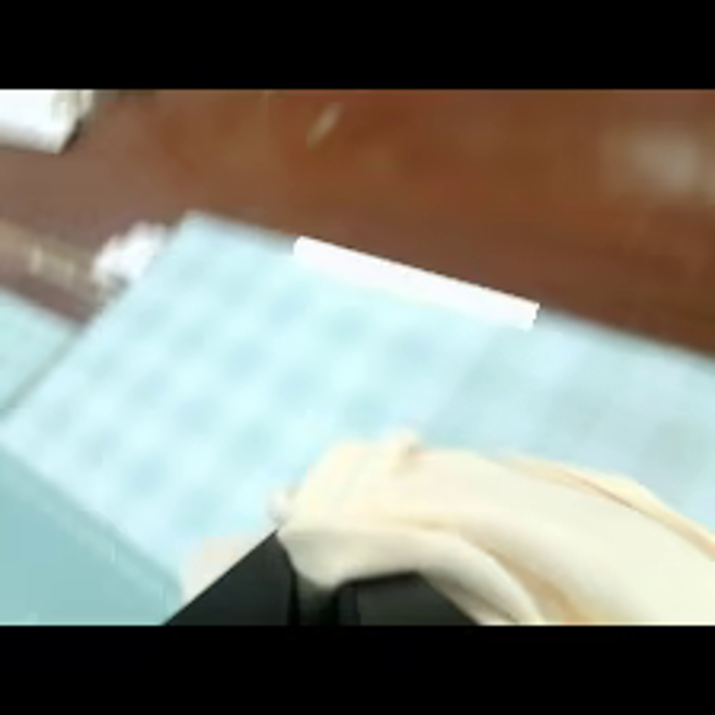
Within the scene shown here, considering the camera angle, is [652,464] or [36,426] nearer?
[652,464]

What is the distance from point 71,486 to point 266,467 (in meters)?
0.213

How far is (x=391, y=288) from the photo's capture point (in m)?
0.687

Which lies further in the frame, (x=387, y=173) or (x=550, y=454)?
(x=387, y=173)

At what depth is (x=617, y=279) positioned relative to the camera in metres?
0.594

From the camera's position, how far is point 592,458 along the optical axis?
0.516m

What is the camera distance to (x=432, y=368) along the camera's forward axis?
2.031 ft

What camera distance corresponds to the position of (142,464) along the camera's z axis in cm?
69.7

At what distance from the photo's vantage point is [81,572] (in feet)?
2.162

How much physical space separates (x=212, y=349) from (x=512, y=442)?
32.5cm

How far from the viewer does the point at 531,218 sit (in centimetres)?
66.4

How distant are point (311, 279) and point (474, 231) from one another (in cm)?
16.4

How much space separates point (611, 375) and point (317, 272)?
0.308 meters

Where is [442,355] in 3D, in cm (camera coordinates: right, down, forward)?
(11.2, -3.6, 62.2)

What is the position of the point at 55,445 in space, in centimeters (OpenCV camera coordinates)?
(-26.2, 4.9, 75.7)

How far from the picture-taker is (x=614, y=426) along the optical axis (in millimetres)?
522

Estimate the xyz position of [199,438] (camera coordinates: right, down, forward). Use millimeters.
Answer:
(-103, 39, 685)

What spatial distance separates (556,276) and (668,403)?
0.156 meters

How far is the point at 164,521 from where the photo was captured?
652mm

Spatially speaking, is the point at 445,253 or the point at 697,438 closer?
the point at 697,438

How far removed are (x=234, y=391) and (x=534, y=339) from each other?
27.8cm
